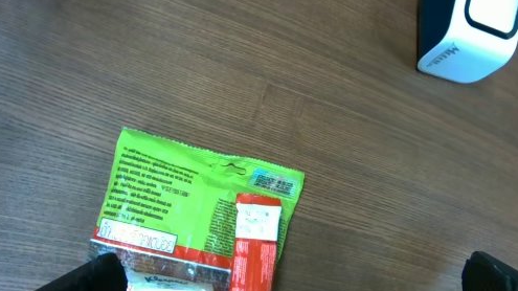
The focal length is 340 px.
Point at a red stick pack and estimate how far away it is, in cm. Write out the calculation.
Position in the image: (259, 208)
Edges: (232, 265), (273, 269)
Span in the image = sqrt((273 - 232)**2 + (269 - 265)**2) = 41 px
Actual span ~ 2.8 cm
Depth = focal length * actual span / span in the image = 340 * 2.8 / 41 = 23.2 cm
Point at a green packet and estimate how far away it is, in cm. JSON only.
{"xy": [167, 214], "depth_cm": 22.8}
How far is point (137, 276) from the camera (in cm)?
19.4
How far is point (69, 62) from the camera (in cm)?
24.3
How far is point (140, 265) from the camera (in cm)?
21.3
